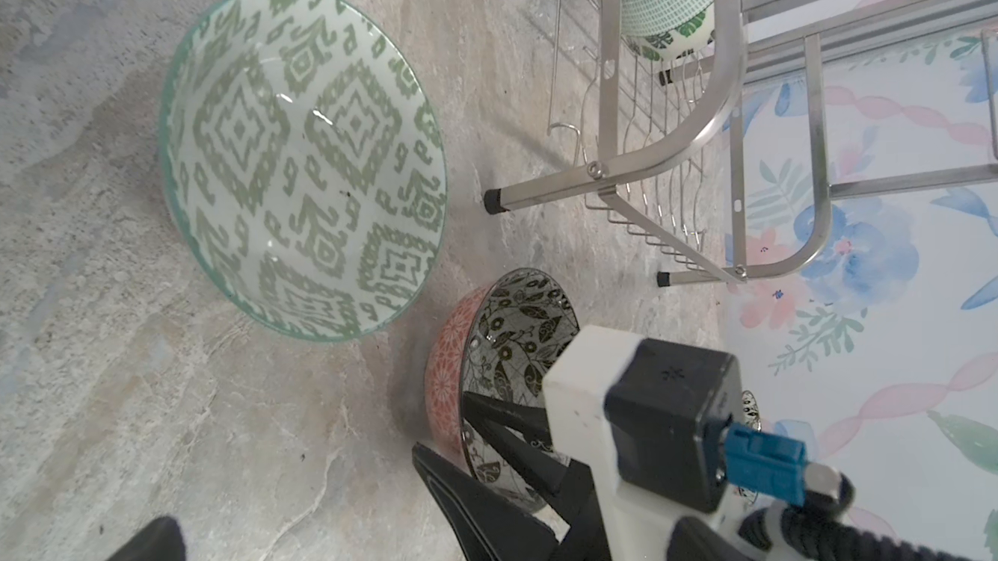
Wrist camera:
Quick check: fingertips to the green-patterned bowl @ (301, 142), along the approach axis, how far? 16 centimeters
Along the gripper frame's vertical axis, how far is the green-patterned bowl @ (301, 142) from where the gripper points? up by 3 centimeters
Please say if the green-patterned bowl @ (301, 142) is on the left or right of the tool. left
